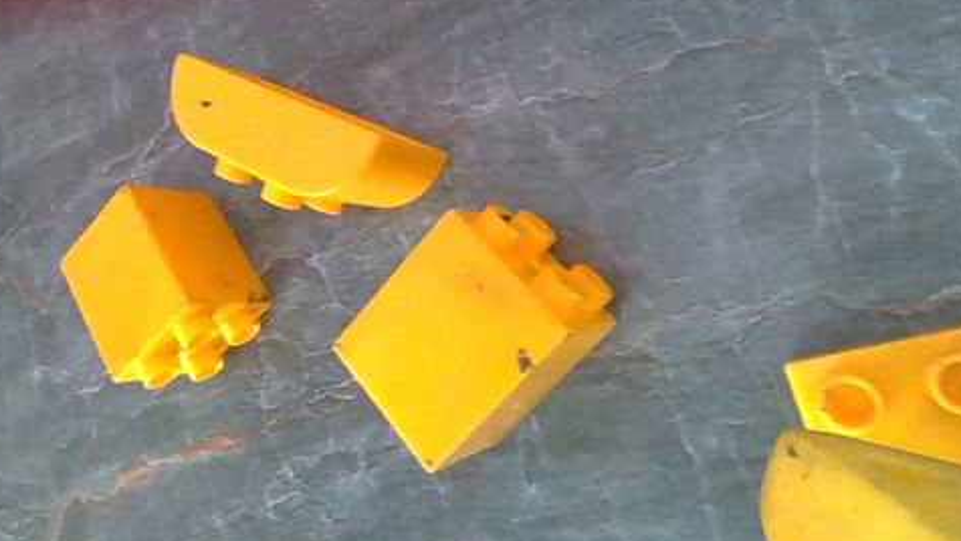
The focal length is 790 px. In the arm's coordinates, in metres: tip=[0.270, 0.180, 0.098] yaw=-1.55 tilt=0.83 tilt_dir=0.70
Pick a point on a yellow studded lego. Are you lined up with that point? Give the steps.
Yellow studded lego: pixel (162, 279)
Where the gripper would land if lowered straight down: (598, 397)
Error right in the image ~ -0.092 m
Error up in the image ~ 0.025 m
Image right, in the arm's axes = (cos(yaw), sin(yaw)) = (cos(-1.55), sin(-1.55)) = (0.021, -1.000)
Image up, in the arm's axes = (-sin(yaw), cos(yaw)) = (1.000, 0.021)
Move = error right * image right + error up * image up = -0.092 * (0.021, -1.000) + 0.025 * (1.000, 0.021) = (0.023, 0.093) m
Goal = tip + move = (0.270, 0.180) + (0.023, 0.093) = (0.293, 0.273) m
Distance to move = sqrt(0.023**2 + 0.093**2) = 0.096 m
Lined up (within 0.02 m)? 0.096 >= 0.02, so no
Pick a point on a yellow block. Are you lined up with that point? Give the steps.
Yellow block: pixel (319, 158)
Where the gripper would land if lowered straight down: (598, 397)
Error right in the image ~ -0.046 m
Error up in the image ~ 0.049 m
Image right, in the arm's axes = (cos(yaw), sin(yaw)) = (cos(-1.55), sin(-1.55)) = (0.021, -1.000)
Image up, in the arm's axes = (-sin(yaw), cos(yaw)) = (1.000, 0.021)
Move = error right * image right + error up * image up = -0.046 * (0.021, -1.000) + 0.049 * (1.000, 0.021) = (0.048, 0.047) m
Goal = tip + move = (0.270, 0.180) + (0.048, 0.047) = (0.318, 0.227) m
Distance to move = sqrt(0.048**2 + 0.047**2) = 0.067 m
Lined up (within 0.02 m)? 0.067 >= 0.02, so no
